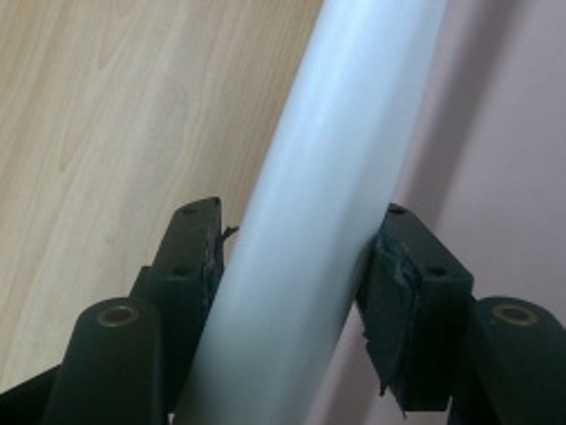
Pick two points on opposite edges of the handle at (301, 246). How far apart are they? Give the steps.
Physical size ~ 2.5 cm
Edge pixels: (242, 224), (362, 269)
Apparent size = sqrt((362 - 242)**2 + (269 - 224)**2) = 128 px
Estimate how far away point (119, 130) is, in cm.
33.2
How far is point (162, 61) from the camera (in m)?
0.33
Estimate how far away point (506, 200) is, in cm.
21.7
